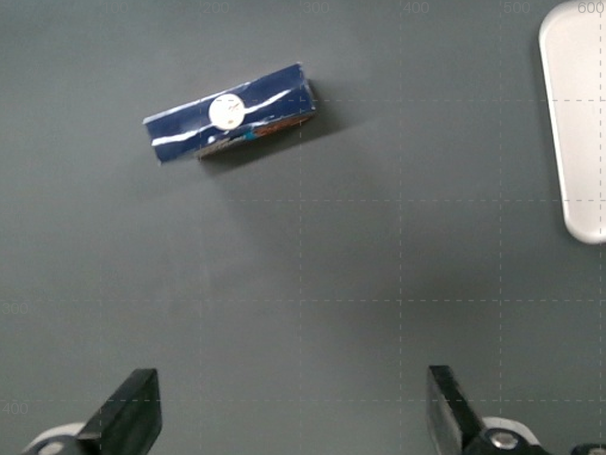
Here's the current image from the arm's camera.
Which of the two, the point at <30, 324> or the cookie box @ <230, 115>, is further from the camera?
point at <30, 324>
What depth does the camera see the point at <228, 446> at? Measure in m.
0.612
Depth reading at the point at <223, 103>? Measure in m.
0.412
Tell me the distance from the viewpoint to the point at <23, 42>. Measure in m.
0.540
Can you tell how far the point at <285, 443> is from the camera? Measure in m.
0.605
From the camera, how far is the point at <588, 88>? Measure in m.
0.503
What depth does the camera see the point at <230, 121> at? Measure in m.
0.414
